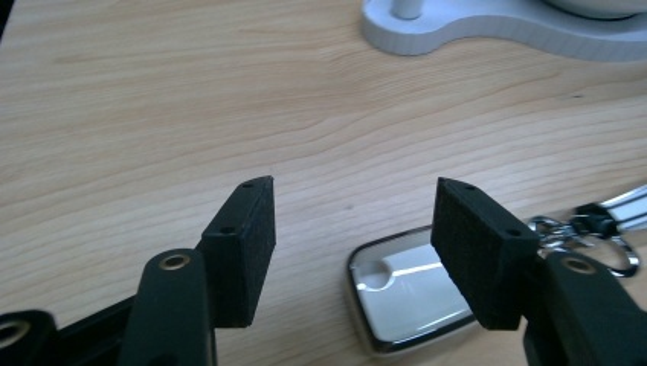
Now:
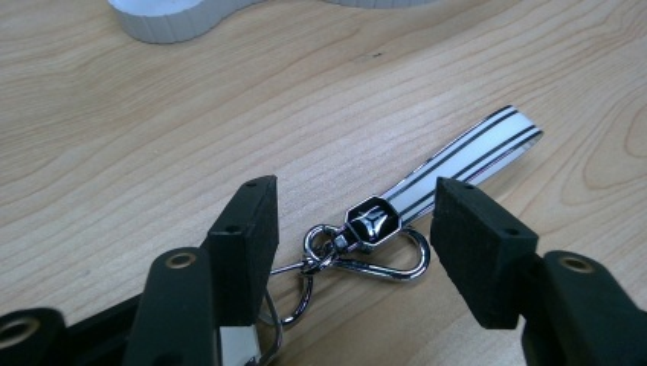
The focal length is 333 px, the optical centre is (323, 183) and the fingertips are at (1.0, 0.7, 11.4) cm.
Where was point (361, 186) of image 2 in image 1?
[567, 196]
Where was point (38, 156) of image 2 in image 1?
[310, 117]
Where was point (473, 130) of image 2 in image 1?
out of view
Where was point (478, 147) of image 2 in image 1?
out of view
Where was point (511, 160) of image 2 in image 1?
out of view
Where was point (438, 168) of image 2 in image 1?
out of view
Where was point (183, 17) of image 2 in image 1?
[423, 37]
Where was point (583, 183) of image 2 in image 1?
out of view
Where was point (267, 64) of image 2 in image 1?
[481, 86]
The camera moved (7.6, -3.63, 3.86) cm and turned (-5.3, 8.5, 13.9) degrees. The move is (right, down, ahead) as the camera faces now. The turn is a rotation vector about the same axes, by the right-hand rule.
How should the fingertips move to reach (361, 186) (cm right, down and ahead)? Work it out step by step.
Same point in image 1: (567, 196)
Lens distortion: small
Without the rotation = (567, 196) rotated by (5.3, -8.5, -13.9) degrees = (493, 117)
Parallax in x = 493 - 361 = 132 px
Pixels from centre = 493 - 323 = 170 px
Depth = (focal length × move right - pixels from centre × move ahead) / parallax = (333 × 7.6 - 170 × 3.86) / 132 = (2530.8 - 656.2) / 132 = 1874.6 / 132 = 14.2 cm
Right of the camera = (x - centre x) × depth / focal length = (361 - 323) × 14.2 / 333 = 1.6 cm
Down from the camera = (y - centre y) × depth / focal length = (186 - 183) × 14.2 / 333 = 0.1 cm
From the fingertips = (right, down, depth) - fingertips = (1.6, 0.1, 14.2) - (1.0, 0.7, 11.4) = (0.6, -0.6, 2.8) cm
Would closing now pinch that exact spot? no
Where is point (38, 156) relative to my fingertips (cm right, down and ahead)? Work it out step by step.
Same point in image 1: (310, 117)
Lens distortion: small
Without the rotation = (310, 117) rotated by (5.3, -8.5, -13.9) degrees = (239, 94)
Parallax in x = 239 - 38 = 201 px
Pixels from centre = 239 - 323 = -84 px
Depth = (focal length × move right - pixels from centre × move ahead) / parallax = (333 × 7.6 - (-84) × 3.86) / 201 = (2530.8 - (-324.24)) / 201 = 2855.04 / 201 = 14.2 cm
Right of the camera ≈ -12.3 cm
Down from the camera ≈ -1.2 cm
From the fingertips = (right, down, depth) - fingertips = (-12.3, -1.2, 14.2) - (1.0, 0.7, 11.4) = (-13.3, -1.9, 2.8) cm
Would closing now pinch that exact spot? no
